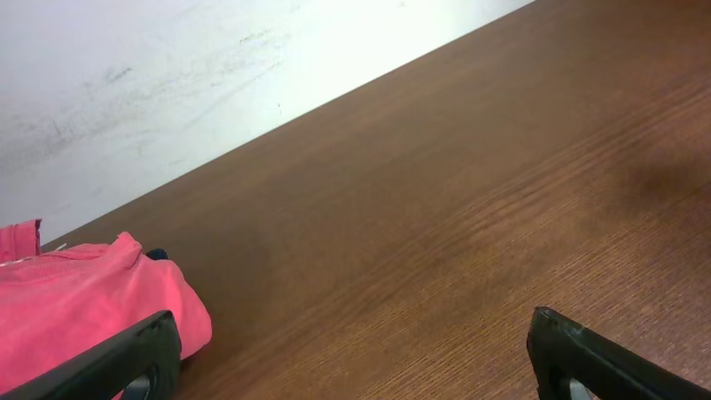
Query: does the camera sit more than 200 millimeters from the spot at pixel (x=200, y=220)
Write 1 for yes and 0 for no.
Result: 1
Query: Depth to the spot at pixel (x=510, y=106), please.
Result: Approx. 449 millimeters
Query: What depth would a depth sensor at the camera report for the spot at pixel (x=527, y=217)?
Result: Approx. 309 millimeters
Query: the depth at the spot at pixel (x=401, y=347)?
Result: Approx. 255 millimeters
